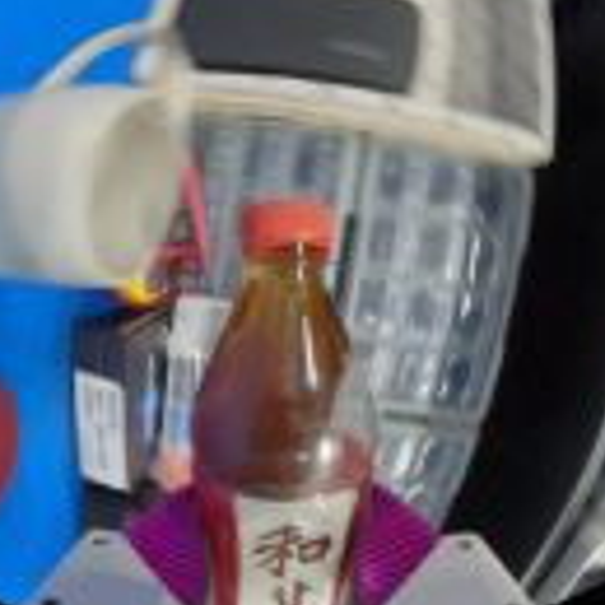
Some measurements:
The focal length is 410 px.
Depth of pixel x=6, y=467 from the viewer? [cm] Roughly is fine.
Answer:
19
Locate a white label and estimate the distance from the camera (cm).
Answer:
x=290, y=588, 10cm
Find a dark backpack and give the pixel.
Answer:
No dark backpack visible
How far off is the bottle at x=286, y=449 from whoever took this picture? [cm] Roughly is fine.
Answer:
10
